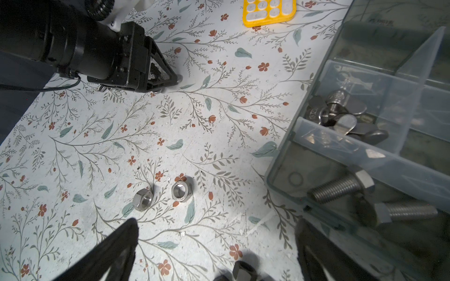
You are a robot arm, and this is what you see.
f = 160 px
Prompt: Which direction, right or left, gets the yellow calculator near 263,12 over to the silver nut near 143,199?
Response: Left

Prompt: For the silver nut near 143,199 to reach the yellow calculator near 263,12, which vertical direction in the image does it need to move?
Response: Up

